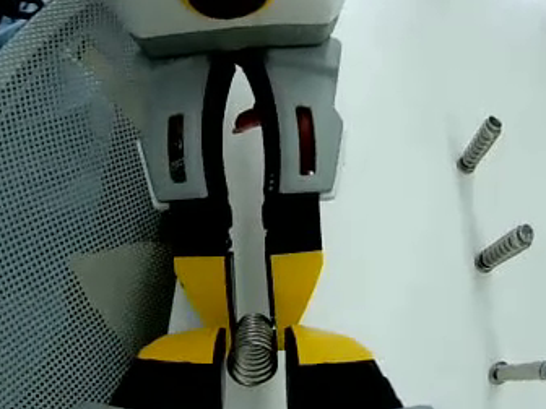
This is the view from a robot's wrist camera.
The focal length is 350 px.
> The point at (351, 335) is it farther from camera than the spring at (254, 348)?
Yes.
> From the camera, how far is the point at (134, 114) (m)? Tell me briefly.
The point at (134, 114) is at a depth of 0.267 m.
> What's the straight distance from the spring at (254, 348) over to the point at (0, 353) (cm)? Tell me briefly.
The real-world distance between the spring at (254, 348) and the point at (0, 353) is approximately 16.6 cm.
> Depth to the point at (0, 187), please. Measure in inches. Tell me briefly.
The point at (0, 187) sits 6.5 in from the camera.
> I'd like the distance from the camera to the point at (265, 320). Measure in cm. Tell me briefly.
Measured from the camera, the point at (265, 320) is 14.0 cm away.
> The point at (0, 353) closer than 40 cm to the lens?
Yes.
